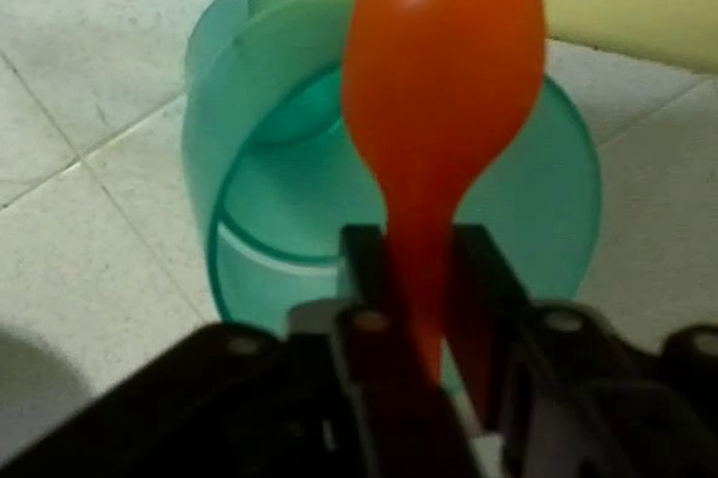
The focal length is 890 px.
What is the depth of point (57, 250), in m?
0.326
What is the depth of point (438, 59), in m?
0.146
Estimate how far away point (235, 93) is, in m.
0.189
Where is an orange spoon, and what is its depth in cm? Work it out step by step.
Pixel: (444, 50)
Edge pixels: (343, 106), (510, 139)
Size in pixels = sqrt((510 - 343)^2 + (139 - 106)^2) = 170 px
True size: about 2.9 cm
Distance = focal length * true size / size in pixels = 890 * 2.9 / 170 = 15.2 cm
